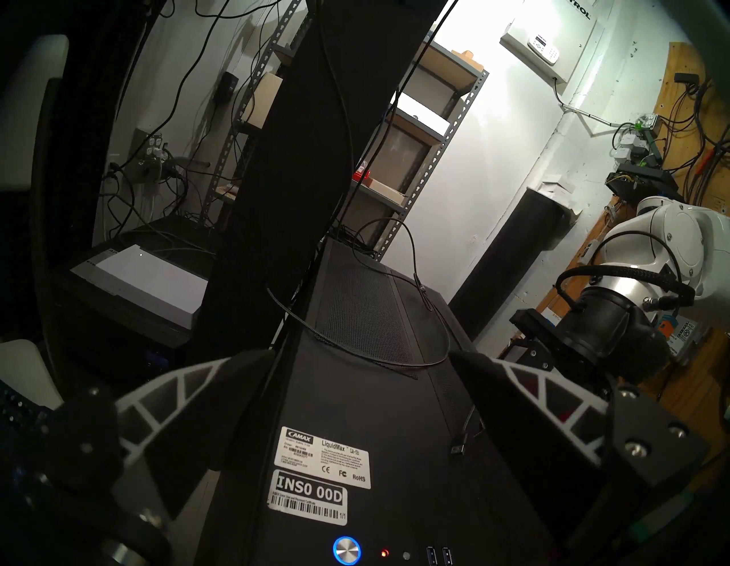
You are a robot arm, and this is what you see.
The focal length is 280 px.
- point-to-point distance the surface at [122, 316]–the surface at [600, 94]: 2.558 m.
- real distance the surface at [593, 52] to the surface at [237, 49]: 2.148 m.
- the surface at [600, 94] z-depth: 1.368 m.
